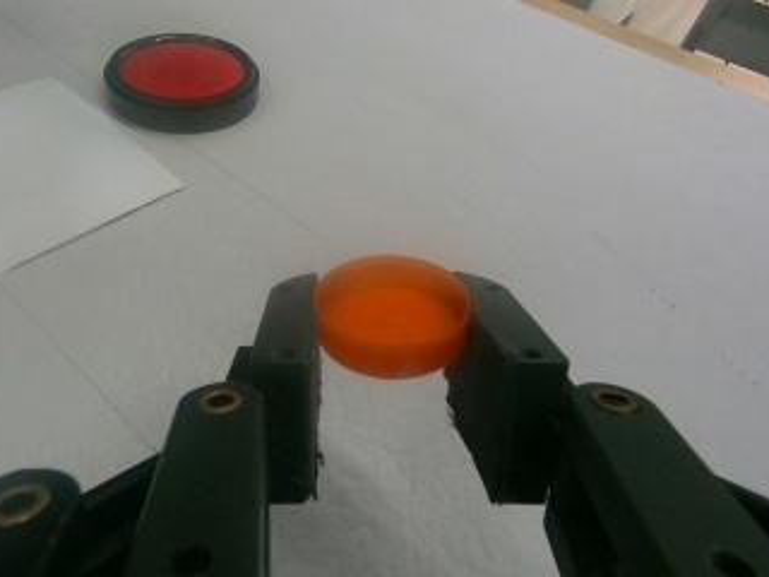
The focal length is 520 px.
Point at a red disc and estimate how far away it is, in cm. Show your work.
Location: (179, 70)
Edge pixels: (118, 70), (243, 70)
Apparent size = 243 - 118 = 125 px
Physical size ≈ 5.5 cm
Distance from the camera = focal length · physical size / apparent size = 520 · 5.5 / 125 = 22.9 cm
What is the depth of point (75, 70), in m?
0.250
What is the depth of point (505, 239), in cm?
20.6
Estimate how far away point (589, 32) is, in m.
0.356
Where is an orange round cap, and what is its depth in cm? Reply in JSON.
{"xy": [390, 299], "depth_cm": 8.4}
